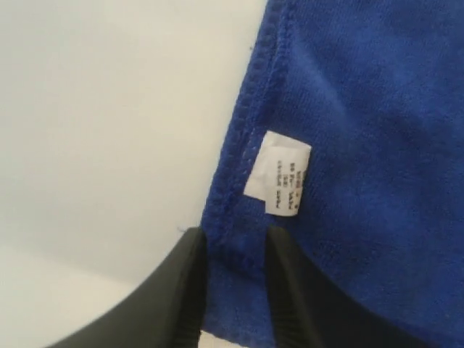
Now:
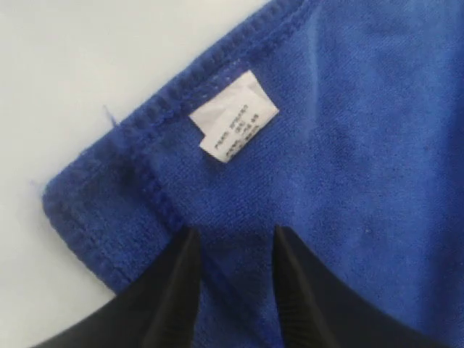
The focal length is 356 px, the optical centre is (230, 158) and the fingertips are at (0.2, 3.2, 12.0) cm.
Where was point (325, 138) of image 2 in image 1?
[380, 133]
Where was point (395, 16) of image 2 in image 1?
out of view
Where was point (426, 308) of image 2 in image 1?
out of view
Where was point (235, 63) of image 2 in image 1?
[252, 133]
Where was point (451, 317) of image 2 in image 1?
out of view
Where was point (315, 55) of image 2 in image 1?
[318, 74]
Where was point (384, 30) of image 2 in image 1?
out of view
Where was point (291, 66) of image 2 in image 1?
[299, 106]
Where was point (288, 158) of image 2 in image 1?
[345, 179]
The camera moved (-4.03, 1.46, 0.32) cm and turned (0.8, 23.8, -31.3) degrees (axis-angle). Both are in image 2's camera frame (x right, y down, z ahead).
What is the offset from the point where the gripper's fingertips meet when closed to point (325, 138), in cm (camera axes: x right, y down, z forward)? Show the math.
In image 1: (380, 133)
Lens distortion: small
Without the rotation = (380, 133) rotated by (-0.8, -23.8, 31.3) degrees = (221, 177)
Shift in x = 221 - 325 = -104 px
Pixels from centre = 221 - 230 = -9 px
Depth = (focal length · move right - pixels from centre · move ahead) / shift = (356 · (-4.03) - (-9) · 0.32) / (-104) = (-1434.68 - (-2.88)) / (-104) = -1431.8 / (-104) = 13.8 cm
Right of the camera = (x - centre x) · depth / focal length = (325 - 230) · 13.8 / 356 = 3.7 cm
Down from the camera = (y - centre y) · depth / focal length = (138 - 158) · 13.8 / 356 = -0.8 cm
Offset = (right, down, depth) - fingertips = (3.7, -0.8, 13.8) - (0.2, 3.2, 12.0) = (3.5, -4.0, 1.8) cm
Is that point where the fingertips would close? no
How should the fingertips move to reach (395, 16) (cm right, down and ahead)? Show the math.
In image 1: out of view, so can't triangulate
Estimated depth ≈ 14.6 cm
Right of the camera = (x - centre x) · depth / focal length = (395 - 230) · 14.6 / 356 = 6.8 cm
Down from the camera = (y - centre y) · depth / focal length = (16 - 158) · 14.6 / 356 = -5.8 cm
Offset = (right, down, depth) - fingertips = (6.8, -5.8, 14.6) - (0.2, 3.2, 12.0) = (6.6, -9.0, 2.6) cm
Is that point where the fingertips would close? no
